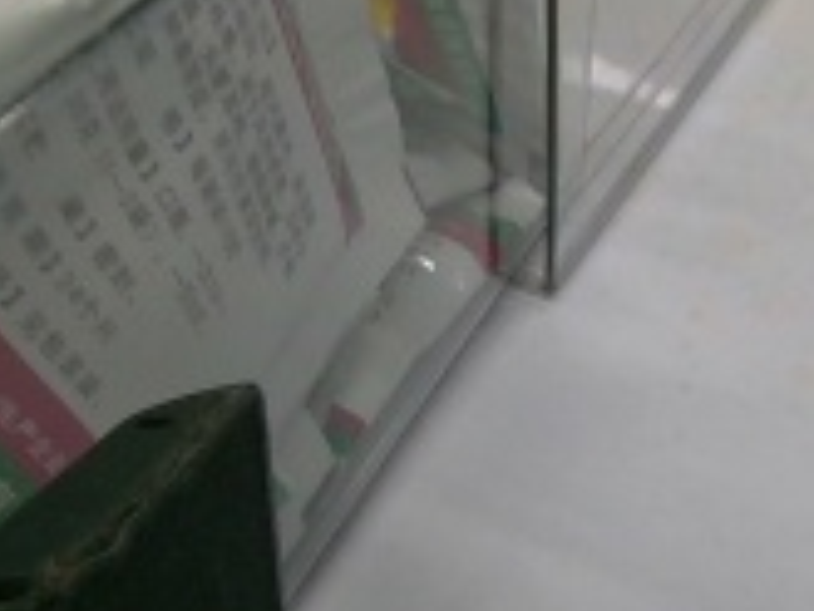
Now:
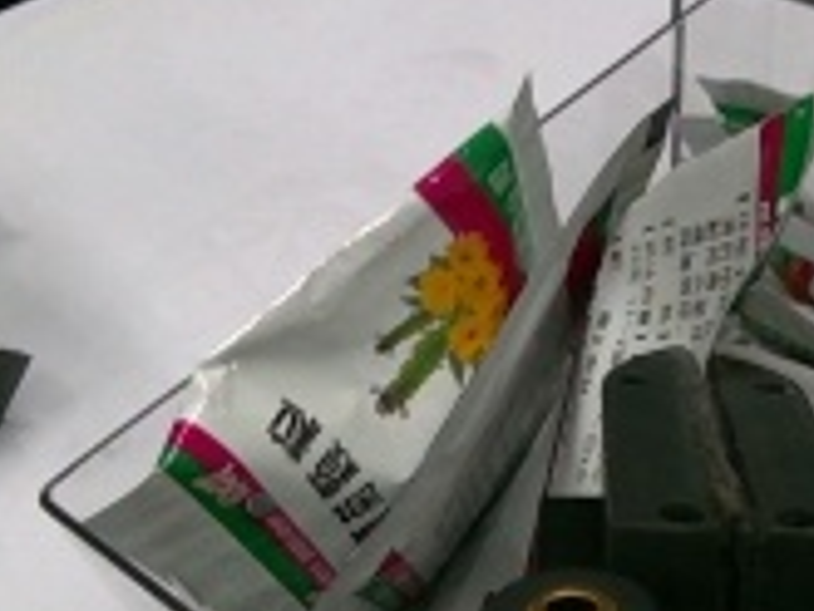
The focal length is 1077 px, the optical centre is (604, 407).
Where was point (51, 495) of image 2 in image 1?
out of view
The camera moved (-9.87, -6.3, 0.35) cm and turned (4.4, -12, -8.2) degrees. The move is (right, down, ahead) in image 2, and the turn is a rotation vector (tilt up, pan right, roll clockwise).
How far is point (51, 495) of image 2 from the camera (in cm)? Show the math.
In image 1: out of view, so can't triangulate
Depth ≈ 12.7 cm
